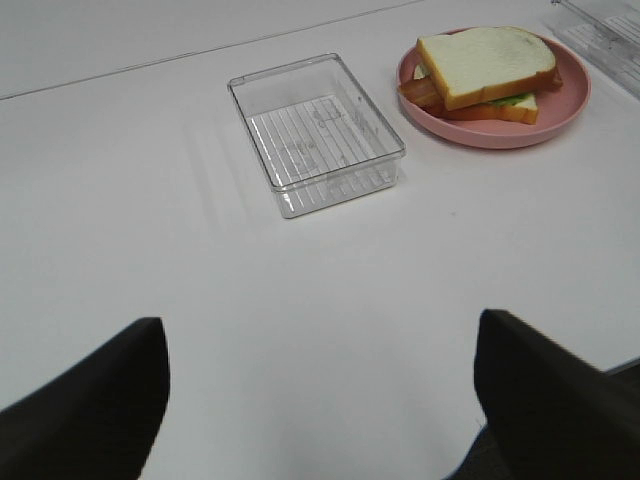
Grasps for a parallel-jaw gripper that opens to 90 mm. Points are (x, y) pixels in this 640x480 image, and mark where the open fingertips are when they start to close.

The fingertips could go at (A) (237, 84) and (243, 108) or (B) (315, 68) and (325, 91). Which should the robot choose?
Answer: B

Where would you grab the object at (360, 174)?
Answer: [[220, 125], [263, 124]]

